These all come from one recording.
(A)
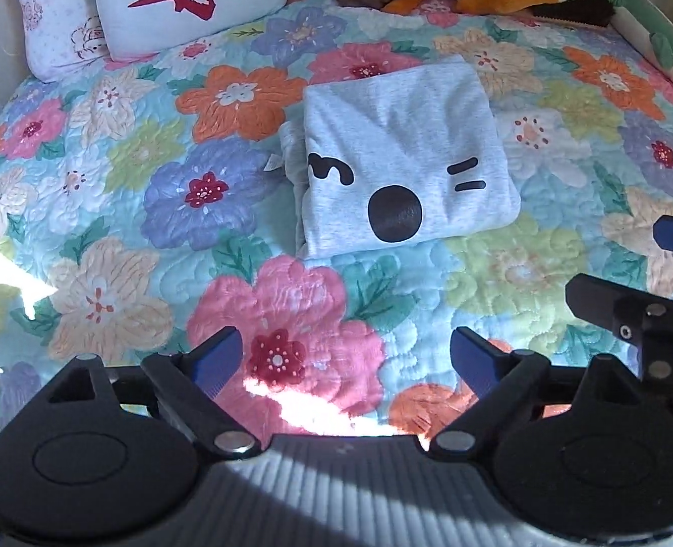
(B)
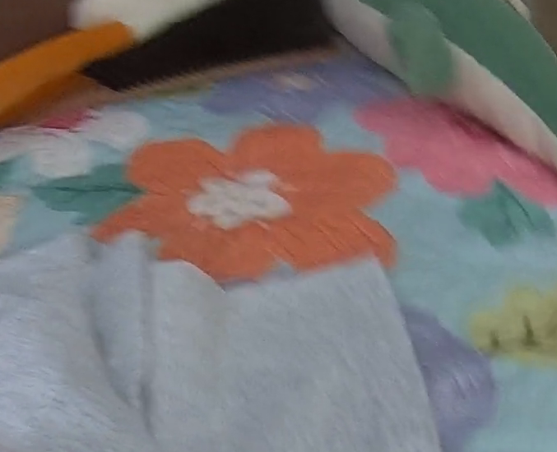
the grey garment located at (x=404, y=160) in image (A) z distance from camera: 30.8 centimetres
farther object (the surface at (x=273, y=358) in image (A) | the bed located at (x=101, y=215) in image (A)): the bed located at (x=101, y=215) in image (A)
